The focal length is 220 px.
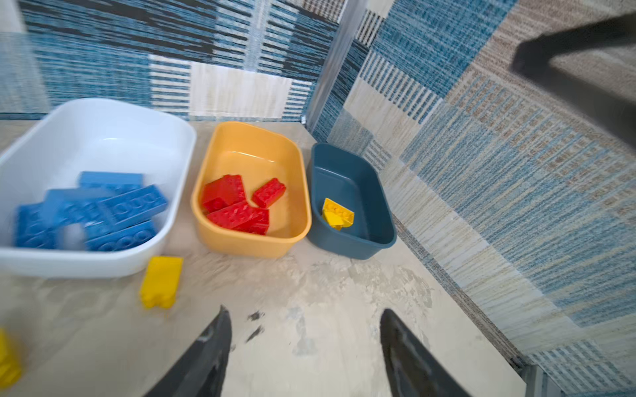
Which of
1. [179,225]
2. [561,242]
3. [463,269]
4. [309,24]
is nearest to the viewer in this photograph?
[179,225]

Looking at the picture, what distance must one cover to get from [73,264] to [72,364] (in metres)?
0.081

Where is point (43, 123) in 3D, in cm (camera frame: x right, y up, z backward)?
(-31.0, 7.5, -26.3)

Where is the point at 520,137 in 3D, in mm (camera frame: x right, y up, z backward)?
(356, 84, -368)

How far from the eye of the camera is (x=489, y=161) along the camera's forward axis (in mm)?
406

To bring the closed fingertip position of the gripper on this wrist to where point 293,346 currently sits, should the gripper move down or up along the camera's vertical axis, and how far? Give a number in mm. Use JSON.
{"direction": "down", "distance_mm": 127}

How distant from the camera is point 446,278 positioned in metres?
0.501

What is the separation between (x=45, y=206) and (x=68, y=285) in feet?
0.254

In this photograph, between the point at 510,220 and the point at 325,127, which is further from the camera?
the point at 325,127

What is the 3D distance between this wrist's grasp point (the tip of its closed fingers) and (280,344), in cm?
21.4

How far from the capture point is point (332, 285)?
0.348 m

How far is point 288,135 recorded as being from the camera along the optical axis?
23.56 inches

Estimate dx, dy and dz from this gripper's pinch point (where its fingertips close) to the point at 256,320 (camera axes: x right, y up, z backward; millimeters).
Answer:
(-60, -98, -180)

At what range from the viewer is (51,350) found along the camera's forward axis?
196 millimetres

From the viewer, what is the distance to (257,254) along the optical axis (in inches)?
12.36

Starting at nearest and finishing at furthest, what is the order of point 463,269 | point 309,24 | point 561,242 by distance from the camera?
point 561,242
point 463,269
point 309,24

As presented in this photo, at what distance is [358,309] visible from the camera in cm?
34.0

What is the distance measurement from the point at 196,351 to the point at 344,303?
304 millimetres

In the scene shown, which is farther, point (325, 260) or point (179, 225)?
point (325, 260)

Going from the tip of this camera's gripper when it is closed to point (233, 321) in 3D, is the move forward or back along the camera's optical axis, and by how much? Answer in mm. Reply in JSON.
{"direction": "forward", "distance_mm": 171}

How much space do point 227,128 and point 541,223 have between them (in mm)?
561

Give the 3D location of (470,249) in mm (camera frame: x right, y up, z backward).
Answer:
(336, -112, -454)

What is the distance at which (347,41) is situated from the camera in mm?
581

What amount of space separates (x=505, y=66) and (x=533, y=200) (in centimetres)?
21.4

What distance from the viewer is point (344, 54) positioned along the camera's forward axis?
0.600 m

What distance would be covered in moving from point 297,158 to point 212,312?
28.0 centimetres

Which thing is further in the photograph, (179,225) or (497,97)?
(497,97)
